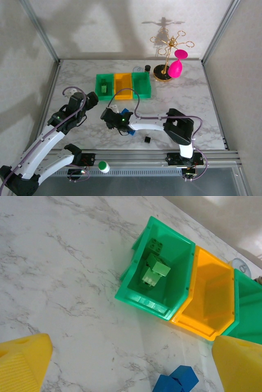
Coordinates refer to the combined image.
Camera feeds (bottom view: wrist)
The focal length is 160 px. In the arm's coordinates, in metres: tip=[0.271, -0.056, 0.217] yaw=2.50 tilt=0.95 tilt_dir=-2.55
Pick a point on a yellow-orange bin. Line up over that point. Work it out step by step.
Yellow-orange bin: at (205, 277)
Spot straight below the gripper: (81, 348)
Gap right in the image ≈ 0.300 m
Gap up in the image ≈ 0.189 m
Image right, in the arm's axes = (cos(yaw), sin(yaw)) = (cos(2.50), sin(2.50)) = (-0.801, 0.598)
Image up, in the arm's axes = (-sin(yaw), cos(yaw)) = (-0.598, -0.801)
Move = gap right × image right + gap up × image up = 0.300 × (-0.801, 0.598) + 0.189 × (-0.598, -0.801) = (-0.353, 0.028) m
Goal = tip + move = (0.271, -0.056) + (-0.353, 0.028) = (-0.082, -0.028) m
Length of the move = √((-0.353)² + 0.028²) = 0.354 m
Lined up to begin with (within 0.02 m)? 0.354 ≥ 0.02, so no
